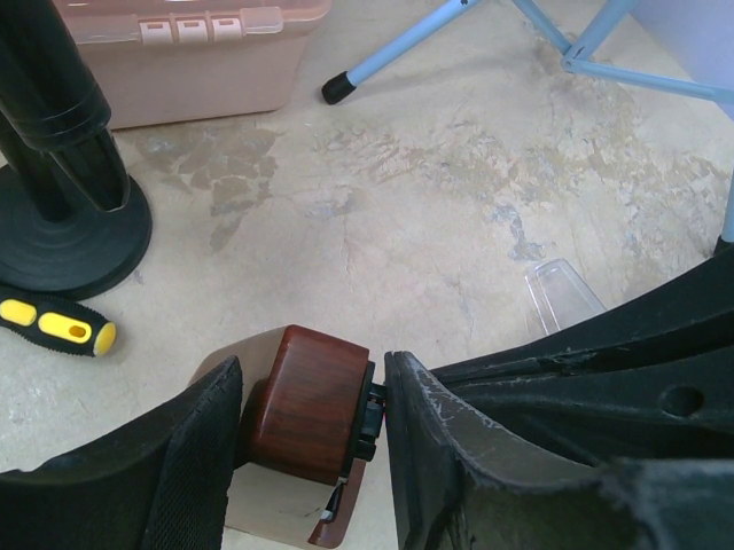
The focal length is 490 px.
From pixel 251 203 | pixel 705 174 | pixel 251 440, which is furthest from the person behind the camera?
pixel 705 174

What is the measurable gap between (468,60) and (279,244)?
285mm

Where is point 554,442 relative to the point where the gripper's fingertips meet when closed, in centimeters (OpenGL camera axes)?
(7.1, -2.5, -0.5)

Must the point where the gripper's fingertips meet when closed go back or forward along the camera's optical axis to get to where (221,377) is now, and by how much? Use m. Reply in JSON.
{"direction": "back", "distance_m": 0.030}

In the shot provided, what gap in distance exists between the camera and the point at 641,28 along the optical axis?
59.8 cm

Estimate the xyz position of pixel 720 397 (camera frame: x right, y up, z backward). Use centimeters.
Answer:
(8.4, -2.9, -12.0)

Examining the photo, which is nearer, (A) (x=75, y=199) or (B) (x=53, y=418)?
(B) (x=53, y=418)

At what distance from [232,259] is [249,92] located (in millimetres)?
127

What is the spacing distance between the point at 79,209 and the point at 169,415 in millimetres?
270

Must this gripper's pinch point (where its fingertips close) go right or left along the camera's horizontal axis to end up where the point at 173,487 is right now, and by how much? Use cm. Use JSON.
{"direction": "left", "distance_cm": 1.8}

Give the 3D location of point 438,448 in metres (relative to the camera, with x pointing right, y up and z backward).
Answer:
(0.011, -0.028, -0.079)

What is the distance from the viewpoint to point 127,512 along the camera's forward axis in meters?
0.061

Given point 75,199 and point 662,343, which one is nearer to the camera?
point 662,343

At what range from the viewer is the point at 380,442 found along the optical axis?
0.322 metres

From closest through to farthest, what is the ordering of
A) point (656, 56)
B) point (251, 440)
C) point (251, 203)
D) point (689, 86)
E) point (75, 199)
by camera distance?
point (251, 440), point (75, 199), point (251, 203), point (689, 86), point (656, 56)

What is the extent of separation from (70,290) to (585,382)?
29.0 centimetres

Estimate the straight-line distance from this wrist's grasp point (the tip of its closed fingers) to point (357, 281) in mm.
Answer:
218

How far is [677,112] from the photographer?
546 millimetres

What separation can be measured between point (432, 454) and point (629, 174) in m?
0.490

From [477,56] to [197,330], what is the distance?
38.3 centimetres

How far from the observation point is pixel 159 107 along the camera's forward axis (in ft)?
1.131

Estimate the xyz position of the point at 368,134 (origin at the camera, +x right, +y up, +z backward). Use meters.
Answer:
(0.001, 0.120, -0.422)

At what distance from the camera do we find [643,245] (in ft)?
1.493

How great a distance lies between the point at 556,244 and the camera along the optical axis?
1.408 feet

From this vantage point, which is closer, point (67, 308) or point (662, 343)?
point (662, 343)

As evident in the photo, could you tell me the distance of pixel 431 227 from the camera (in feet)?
1.316

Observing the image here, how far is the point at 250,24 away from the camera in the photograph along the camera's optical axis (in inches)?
11.25
